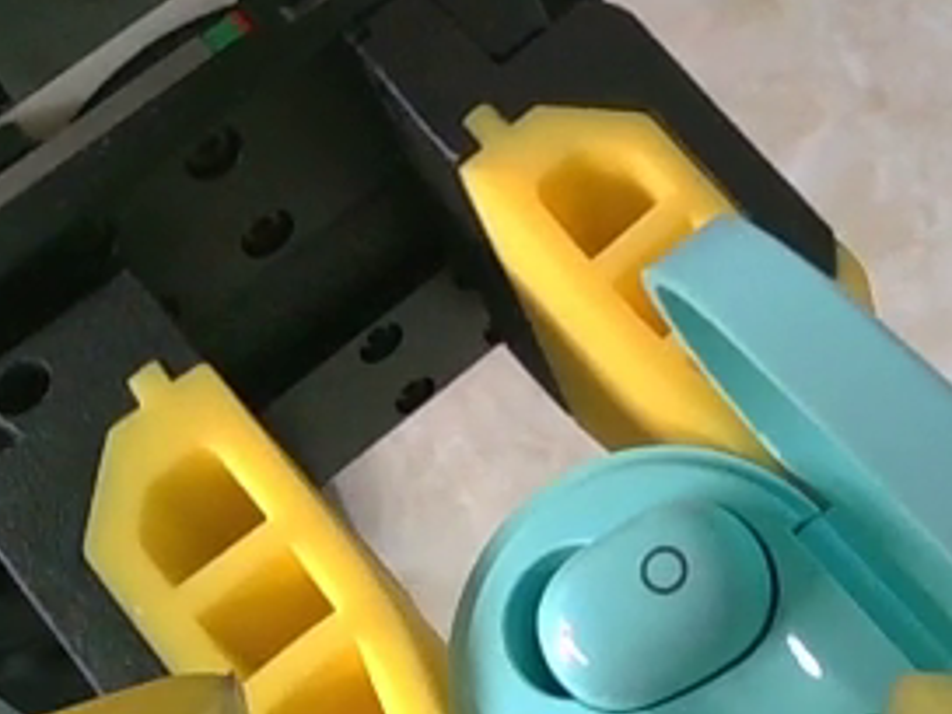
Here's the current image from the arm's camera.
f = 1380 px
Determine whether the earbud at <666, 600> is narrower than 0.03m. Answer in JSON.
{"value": true}
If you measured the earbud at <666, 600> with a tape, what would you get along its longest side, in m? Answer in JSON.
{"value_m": 0.021}
